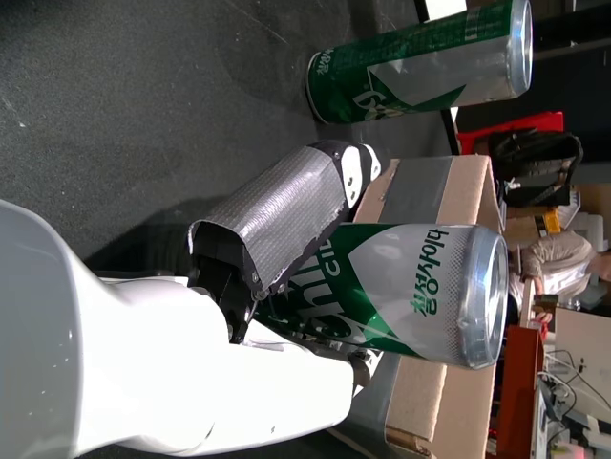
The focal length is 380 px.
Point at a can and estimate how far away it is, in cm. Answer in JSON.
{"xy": [468, 57], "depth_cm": 19.6}
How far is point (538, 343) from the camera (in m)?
1.218
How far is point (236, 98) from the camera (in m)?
0.205
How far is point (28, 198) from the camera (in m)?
0.128
